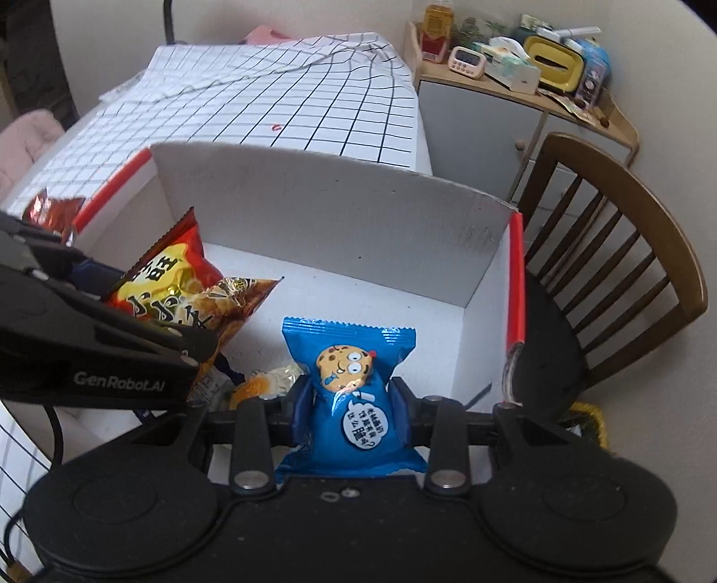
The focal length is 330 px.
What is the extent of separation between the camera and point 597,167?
46.5 centimetres

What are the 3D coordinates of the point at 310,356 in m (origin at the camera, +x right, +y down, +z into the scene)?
(-0.018, 0.022, 0.142)

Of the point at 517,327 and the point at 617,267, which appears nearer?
the point at 517,327

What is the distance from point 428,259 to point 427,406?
6.15 inches

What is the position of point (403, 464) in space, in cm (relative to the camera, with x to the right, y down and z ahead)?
(2.0, 6.2, 11.9)

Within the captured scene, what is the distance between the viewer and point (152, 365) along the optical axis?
0.285 ft

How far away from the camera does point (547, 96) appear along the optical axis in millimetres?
588

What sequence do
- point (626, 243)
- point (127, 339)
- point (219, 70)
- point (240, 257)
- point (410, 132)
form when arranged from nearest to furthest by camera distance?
point (127, 339), point (240, 257), point (410, 132), point (626, 243), point (219, 70)

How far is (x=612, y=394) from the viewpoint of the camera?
0.650 metres

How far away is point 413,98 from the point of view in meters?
0.501

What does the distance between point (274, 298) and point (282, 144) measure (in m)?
0.247

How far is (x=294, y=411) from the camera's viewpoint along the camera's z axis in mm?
100

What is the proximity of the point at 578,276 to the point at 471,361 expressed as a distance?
0.636 metres

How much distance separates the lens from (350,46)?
0.586 metres

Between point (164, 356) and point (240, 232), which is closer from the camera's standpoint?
point (164, 356)

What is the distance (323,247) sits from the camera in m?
0.259

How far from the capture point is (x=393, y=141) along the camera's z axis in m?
0.411

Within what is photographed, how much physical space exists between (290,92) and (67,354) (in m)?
0.600

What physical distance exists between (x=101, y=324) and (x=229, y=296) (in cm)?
9.8

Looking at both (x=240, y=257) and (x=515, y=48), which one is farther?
(x=515, y=48)

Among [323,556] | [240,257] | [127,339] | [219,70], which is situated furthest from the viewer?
[219,70]

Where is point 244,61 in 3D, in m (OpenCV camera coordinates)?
(-0.257, -0.579, 0.603)

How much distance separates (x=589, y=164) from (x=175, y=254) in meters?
0.675
